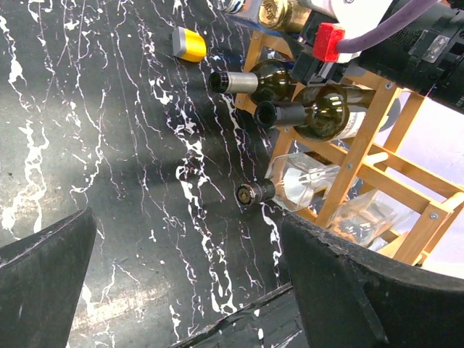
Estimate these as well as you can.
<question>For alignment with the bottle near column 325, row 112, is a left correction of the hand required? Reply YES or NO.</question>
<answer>NO</answer>
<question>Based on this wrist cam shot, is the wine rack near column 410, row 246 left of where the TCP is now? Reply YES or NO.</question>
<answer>NO</answer>
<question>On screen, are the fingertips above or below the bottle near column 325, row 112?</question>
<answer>below</answer>
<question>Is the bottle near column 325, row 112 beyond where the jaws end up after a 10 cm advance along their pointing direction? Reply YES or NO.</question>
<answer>YES</answer>
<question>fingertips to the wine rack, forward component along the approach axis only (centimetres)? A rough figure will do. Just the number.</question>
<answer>8</answer>
